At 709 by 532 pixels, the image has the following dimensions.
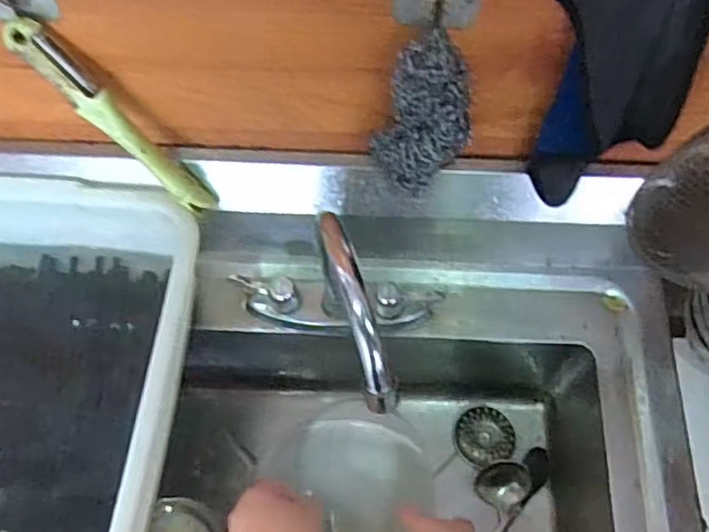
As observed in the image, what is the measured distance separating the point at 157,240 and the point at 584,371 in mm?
424

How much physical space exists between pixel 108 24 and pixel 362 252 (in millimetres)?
287

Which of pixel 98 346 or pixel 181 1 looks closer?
pixel 181 1

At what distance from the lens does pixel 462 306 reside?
64.2cm

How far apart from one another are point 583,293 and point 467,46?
0.29m

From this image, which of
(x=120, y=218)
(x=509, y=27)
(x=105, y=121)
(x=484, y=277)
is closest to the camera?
(x=509, y=27)

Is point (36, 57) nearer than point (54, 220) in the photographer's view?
Yes

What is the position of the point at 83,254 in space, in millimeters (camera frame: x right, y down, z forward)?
(-261, -10, 644)

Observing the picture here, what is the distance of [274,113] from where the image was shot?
1.784 ft

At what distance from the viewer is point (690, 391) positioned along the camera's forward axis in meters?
0.57

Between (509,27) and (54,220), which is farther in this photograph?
(54,220)

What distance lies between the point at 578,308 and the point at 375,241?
0.710 feet

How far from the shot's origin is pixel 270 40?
488mm

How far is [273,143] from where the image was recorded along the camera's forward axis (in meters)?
0.57

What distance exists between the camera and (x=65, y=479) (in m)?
0.55

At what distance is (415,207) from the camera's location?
1.898 feet

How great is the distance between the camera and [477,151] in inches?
21.55

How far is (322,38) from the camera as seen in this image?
0.49 m

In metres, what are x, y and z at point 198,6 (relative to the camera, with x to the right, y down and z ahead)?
(-0.107, -0.178, 0.466)

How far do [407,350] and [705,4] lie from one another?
52.4 centimetres

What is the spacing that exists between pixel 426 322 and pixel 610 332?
0.18m

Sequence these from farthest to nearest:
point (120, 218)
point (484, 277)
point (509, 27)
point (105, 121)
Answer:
point (484, 277) > point (120, 218) > point (105, 121) > point (509, 27)

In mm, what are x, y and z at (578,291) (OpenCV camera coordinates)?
(228, 25, 634)
